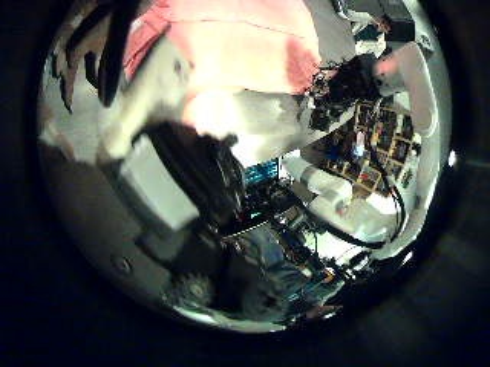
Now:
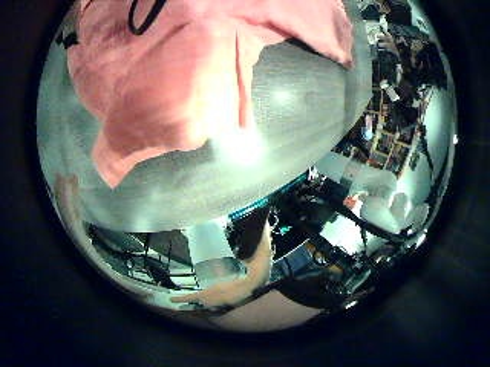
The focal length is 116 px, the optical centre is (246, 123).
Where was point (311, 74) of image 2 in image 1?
[263, 103]
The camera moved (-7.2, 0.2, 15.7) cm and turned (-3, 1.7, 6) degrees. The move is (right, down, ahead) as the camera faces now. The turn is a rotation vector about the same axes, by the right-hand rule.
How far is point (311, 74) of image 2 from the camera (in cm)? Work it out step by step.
Match in image 1: (263, 103)
Lens distortion: too large to triangulate
Depth by eye ≈ 15.8 cm
